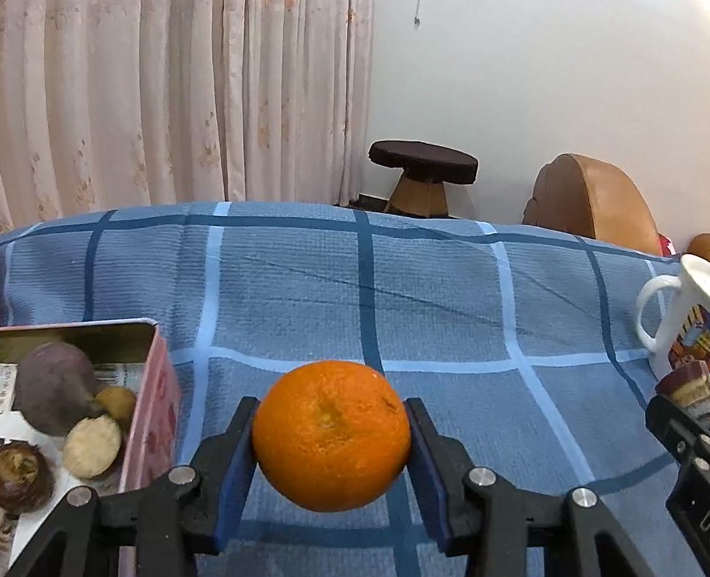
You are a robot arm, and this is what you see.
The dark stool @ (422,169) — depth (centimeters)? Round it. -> 186 centimeters
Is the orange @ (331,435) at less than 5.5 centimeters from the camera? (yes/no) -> no
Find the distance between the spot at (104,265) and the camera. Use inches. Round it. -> 9 inches
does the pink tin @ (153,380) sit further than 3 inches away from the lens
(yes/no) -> yes
